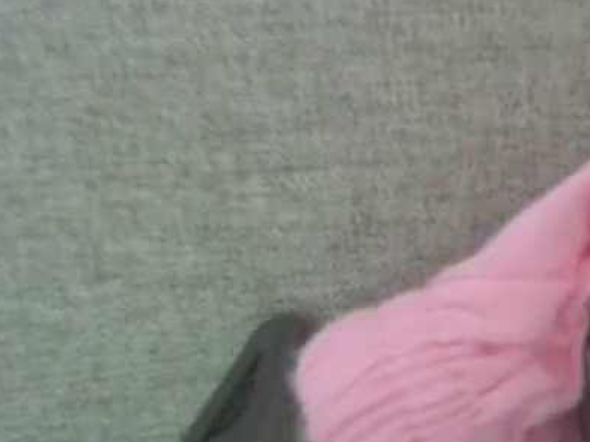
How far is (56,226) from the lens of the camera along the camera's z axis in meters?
0.099

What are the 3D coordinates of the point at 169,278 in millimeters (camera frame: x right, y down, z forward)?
(-15, 7, 97)

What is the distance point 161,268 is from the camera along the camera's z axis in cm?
9.7

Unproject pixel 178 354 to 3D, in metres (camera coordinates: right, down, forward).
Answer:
(-0.014, 0.017, 0.098)

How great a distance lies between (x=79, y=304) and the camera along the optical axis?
3.91 inches

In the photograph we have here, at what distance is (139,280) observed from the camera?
0.320 feet

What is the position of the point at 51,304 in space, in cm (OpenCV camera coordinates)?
(-2.9, 1.0, 10.0)

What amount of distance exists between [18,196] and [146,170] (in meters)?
0.016

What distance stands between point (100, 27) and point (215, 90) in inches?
0.62

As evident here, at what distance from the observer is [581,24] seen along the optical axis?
0.280ft

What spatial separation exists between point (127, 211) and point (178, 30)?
0.023m

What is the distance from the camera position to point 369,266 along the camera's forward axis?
9.2cm

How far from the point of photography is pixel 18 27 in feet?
0.324

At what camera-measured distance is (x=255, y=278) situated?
9.5 centimetres

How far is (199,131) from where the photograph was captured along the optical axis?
95 millimetres

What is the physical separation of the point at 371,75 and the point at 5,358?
2.26 inches
